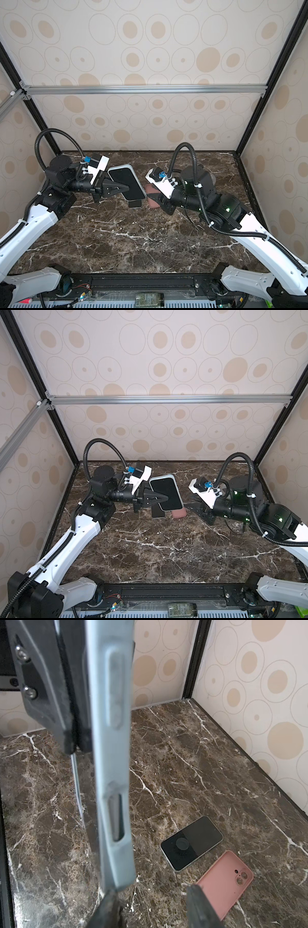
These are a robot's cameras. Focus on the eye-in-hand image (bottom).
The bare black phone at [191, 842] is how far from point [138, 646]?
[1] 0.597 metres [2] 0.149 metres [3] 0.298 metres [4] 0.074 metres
[1] 0.597 metres
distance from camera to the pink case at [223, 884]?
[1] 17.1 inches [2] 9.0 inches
[1] 17.1 inches
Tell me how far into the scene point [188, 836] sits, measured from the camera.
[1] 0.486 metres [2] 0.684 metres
[1] 0.486 metres
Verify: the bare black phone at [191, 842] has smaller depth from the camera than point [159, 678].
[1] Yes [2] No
[1] Yes
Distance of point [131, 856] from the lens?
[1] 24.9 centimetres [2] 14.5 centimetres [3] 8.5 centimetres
[3] 8.5 centimetres
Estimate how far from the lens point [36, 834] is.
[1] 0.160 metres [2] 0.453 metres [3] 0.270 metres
[2] 0.453 metres
